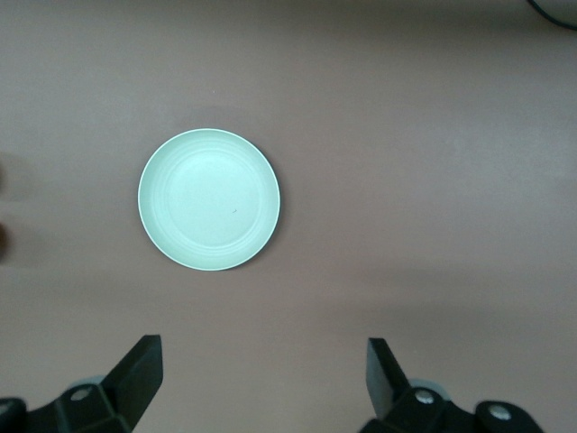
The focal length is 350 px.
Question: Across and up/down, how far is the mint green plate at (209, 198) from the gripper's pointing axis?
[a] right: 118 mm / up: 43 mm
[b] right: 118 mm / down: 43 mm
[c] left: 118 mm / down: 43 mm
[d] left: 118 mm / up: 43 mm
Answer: d

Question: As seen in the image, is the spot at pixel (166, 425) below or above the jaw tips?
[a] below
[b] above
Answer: a

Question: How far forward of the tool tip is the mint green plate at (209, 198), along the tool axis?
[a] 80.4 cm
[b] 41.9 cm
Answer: b

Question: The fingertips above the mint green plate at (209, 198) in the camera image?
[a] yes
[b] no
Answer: b

